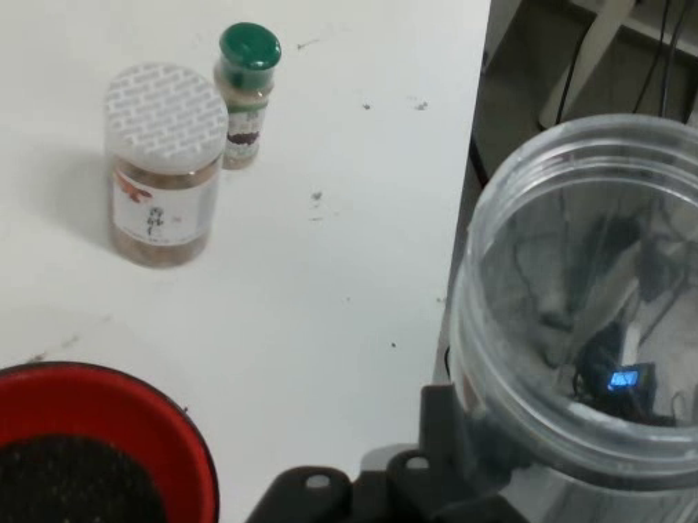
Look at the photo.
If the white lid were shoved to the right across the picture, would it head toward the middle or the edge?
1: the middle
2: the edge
1
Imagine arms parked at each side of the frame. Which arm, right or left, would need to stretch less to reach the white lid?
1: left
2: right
1
